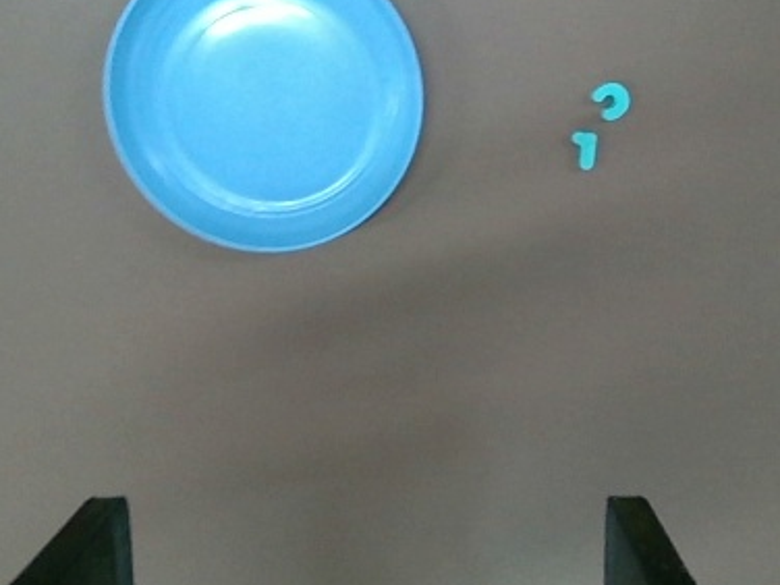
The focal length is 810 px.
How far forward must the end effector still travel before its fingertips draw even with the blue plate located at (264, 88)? approx. 36.7 cm
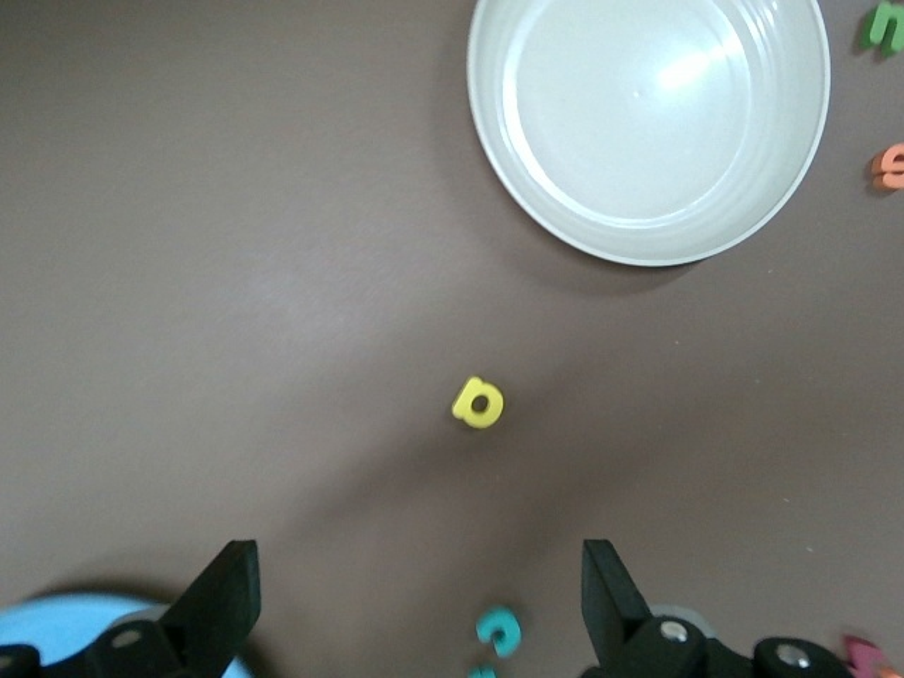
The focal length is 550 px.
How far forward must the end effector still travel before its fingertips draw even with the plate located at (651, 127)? approx. 16.7 cm
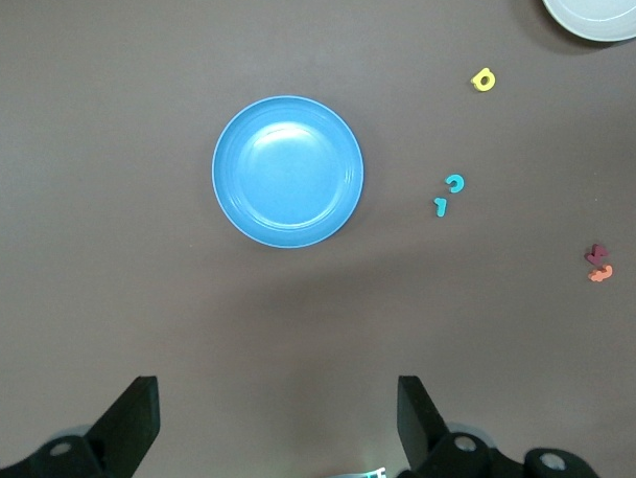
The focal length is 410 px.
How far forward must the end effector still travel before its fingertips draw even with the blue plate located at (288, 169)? approx. 39.2 cm
